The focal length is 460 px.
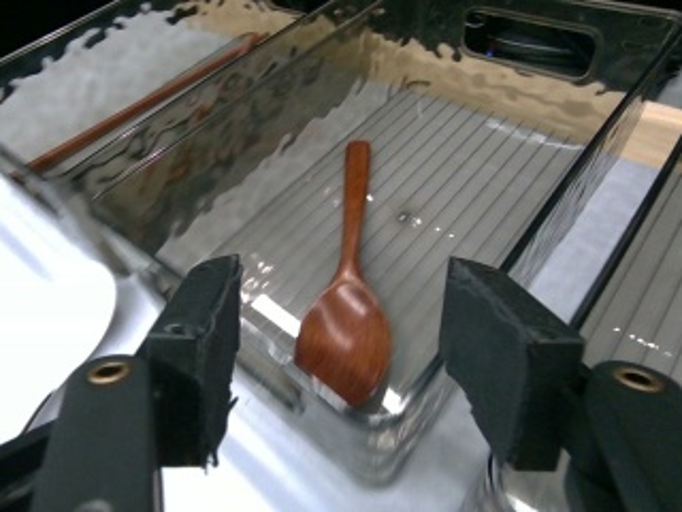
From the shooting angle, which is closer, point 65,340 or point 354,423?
point 354,423

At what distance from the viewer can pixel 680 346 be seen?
211mm

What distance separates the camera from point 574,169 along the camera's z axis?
17.9cm

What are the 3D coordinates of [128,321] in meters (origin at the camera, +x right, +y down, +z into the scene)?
(-0.114, 0.035, 0.240)

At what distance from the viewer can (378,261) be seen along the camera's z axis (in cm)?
25.3

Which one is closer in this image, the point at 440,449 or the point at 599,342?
the point at 440,449

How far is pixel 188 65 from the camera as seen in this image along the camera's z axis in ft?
1.312

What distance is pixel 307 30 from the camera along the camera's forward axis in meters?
0.287

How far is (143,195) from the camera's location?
8.29 inches

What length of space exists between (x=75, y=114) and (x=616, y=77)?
0.365 meters

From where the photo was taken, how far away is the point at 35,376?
222mm

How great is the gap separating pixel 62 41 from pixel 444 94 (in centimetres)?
27.7

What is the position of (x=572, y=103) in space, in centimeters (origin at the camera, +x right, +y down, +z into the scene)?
(14.2, -9.4, 30.1)

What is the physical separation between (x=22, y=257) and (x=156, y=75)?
0.192 metres

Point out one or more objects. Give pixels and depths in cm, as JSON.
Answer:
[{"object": "brown wooden spoon", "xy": [354, 201], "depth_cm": 27.2}]

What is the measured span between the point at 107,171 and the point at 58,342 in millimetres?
97

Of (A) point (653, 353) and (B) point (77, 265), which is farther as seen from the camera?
(B) point (77, 265)

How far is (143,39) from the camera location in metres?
0.358
